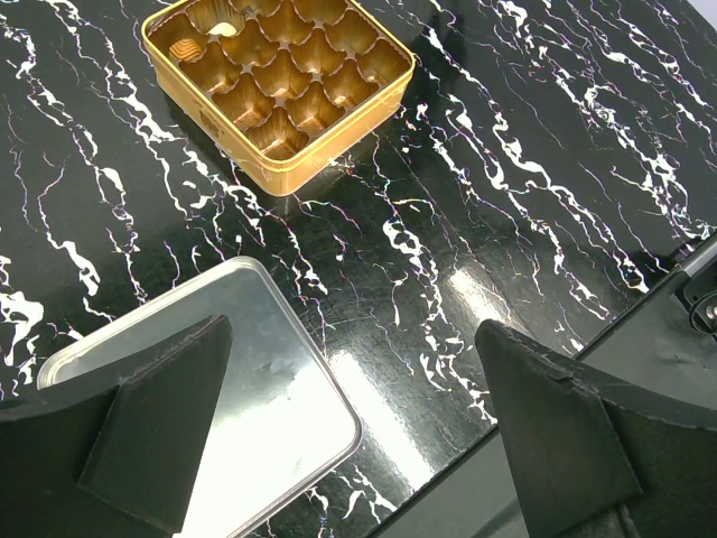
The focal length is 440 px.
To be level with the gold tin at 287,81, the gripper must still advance 0.32 m.
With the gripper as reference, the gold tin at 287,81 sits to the left.
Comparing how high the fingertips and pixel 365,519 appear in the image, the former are higher.
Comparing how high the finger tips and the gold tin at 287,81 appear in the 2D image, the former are lower.
